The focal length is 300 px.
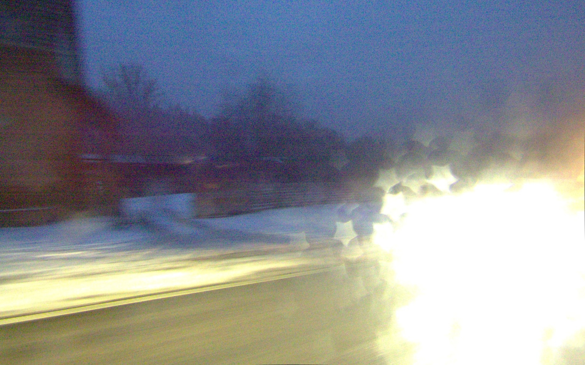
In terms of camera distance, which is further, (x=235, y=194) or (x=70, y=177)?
(x=235, y=194)

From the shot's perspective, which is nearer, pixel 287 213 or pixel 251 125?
pixel 287 213

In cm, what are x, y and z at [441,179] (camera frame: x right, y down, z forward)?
(1249, -47, 2548)

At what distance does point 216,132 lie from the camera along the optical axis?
25.7 meters

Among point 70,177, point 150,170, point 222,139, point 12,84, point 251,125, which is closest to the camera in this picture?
point 12,84

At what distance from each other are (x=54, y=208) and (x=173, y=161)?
42.5 metres

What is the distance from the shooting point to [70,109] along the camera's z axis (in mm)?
13591

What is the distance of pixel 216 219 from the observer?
13079 mm

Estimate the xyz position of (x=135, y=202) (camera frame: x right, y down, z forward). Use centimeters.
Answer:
(-1579, 166, 2974)

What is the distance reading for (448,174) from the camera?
85.0 feet

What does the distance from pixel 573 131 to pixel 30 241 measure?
2714 centimetres

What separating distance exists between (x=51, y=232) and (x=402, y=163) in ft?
79.4

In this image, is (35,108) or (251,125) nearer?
(35,108)

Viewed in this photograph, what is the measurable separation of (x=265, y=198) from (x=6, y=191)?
10.7 meters

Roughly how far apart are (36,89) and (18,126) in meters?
1.31

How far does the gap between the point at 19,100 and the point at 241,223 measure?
8.26m

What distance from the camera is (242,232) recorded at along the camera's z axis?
339 inches

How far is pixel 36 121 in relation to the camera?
999 cm

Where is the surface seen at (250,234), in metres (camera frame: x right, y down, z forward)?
(-1.19, 1.31, 8.12)

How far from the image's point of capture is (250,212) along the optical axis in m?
15.5

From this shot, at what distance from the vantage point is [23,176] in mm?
9743

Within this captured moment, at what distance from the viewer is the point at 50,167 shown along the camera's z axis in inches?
400

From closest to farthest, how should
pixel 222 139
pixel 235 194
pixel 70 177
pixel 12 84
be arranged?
pixel 12 84, pixel 70 177, pixel 235 194, pixel 222 139
